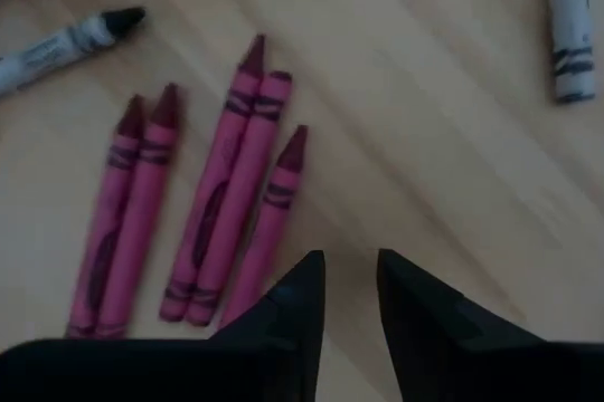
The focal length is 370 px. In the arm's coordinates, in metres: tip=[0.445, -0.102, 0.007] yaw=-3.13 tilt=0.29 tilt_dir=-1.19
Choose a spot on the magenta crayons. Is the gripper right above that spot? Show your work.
Magenta crayons: pixel (195, 212)
Spot straight below the gripper: (351, 260)
Offset right in the picture ≈ -0.048 m
Offset up in the picture ≈ 0.016 m
Picture right, in the arm's axes = (cos(yaw), sin(yaw)) = (cos(-3.13), sin(-3.13)) = (-1.000, -0.012)
Picture up, in the arm's axes = (-sin(yaw), cos(yaw)) = (0.012, -1.000)
Move = offset right × picture right + offset up × picture up = -0.048 × (-1.000, -0.012) + 0.016 × (0.012, -1.000) = (0.048, -0.015) m
New position = tip + move = (0.445, -0.102) + (0.048, -0.015) = (0.493, -0.117) m
Length of the move = √(0.048² + (-0.015)²) = 0.050 m
Lined up (within 0.02 m)? 0.050 ≥ 0.02, so no
